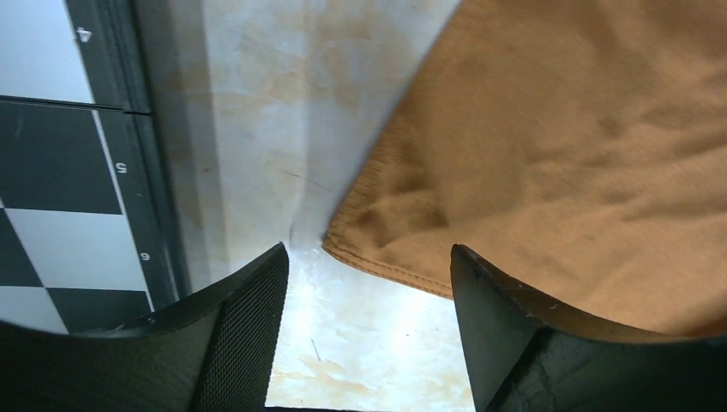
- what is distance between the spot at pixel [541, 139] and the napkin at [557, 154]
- Around 10 mm
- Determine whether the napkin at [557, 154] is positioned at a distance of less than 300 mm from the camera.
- Yes
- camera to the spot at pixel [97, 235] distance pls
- Around 123 mm
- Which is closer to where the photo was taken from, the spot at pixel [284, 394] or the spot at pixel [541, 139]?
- The spot at pixel [541, 139]
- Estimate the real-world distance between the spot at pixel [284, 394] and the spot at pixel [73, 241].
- Around 147 mm
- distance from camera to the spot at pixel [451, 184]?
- Around 144 mm
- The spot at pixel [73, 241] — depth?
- Around 124 mm
